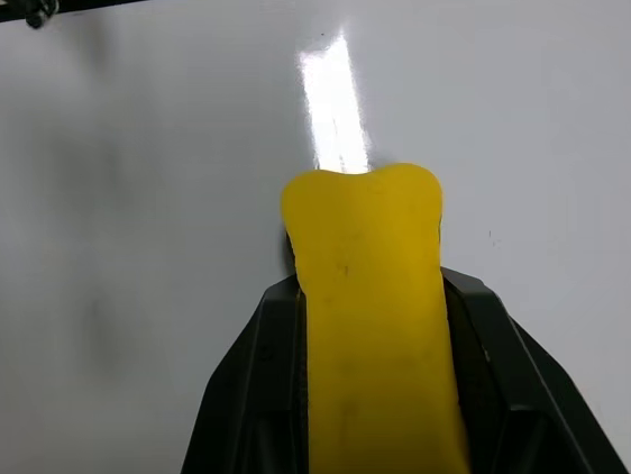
Farther one, the point at (308, 386) or the point at (81, 5)?
=> point at (81, 5)
Need to know if the point at (85, 301) is further from the camera than the point at (276, 358). Return a boolean.
=> True
Measure the straight-line distance from the point at (350, 339) to the point at (234, 365). I need it in inches. Just the number.
=> 0.8
How far apart are the point at (337, 103) and the point at (308, 386) in real space, point to point? I need it in inches. Just the number.
=> 3.0
Is the point at (234, 365) less than 1 inch from the camera? Return a boolean.
=> False
